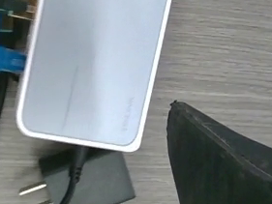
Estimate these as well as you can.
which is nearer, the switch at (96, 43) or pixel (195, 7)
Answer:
The switch at (96, 43) is closest.
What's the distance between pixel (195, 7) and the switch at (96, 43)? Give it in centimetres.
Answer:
About 8.9 cm, straight-line.
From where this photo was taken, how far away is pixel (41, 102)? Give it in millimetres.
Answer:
216 mm or so.
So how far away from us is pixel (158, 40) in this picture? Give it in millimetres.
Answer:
Looks like 231 mm.
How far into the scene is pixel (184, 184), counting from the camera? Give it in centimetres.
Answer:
Approximately 13.4 cm.
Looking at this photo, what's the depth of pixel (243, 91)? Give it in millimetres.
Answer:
It's about 298 mm away.
